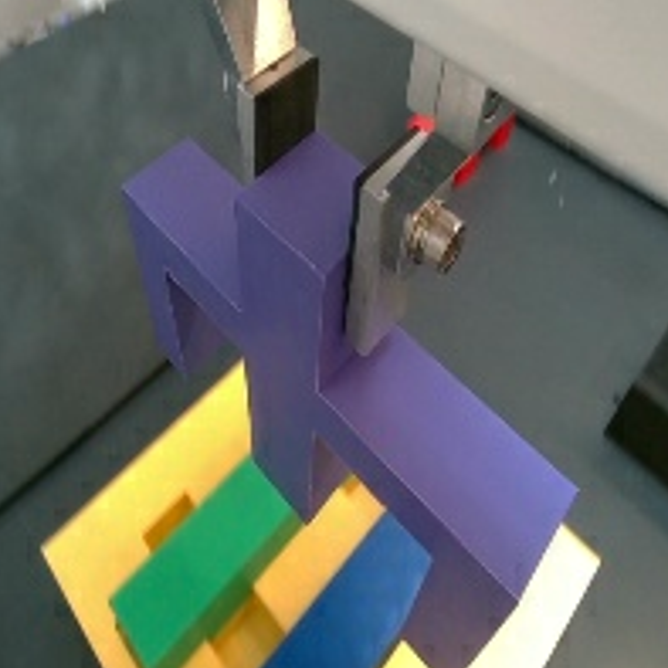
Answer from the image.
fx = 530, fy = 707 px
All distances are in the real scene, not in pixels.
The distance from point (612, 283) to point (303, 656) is 40.5 centimeters.
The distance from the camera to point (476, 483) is 14.2 centimeters.
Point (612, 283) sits 51.0 centimeters from the camera.
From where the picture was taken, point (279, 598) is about 28.6 centimeters away.
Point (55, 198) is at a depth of 38.0 centimeters.
